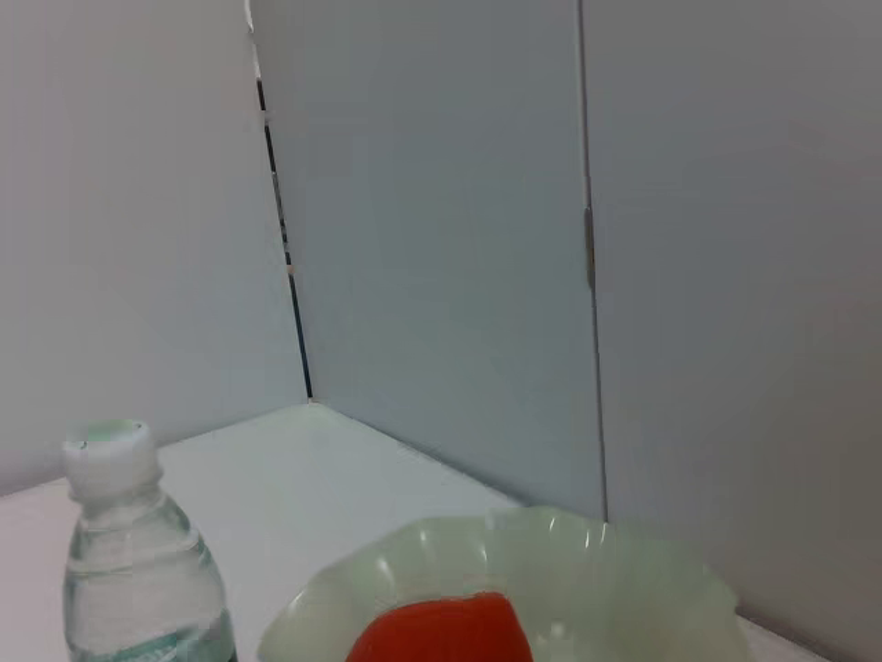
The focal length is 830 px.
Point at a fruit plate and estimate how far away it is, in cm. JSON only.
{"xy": [598, 592], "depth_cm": 43.8}
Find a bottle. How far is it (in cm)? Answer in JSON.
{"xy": [145, 600], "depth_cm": 30.6}
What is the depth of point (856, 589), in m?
0.407
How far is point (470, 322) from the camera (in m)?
0.609
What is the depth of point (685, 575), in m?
0.410
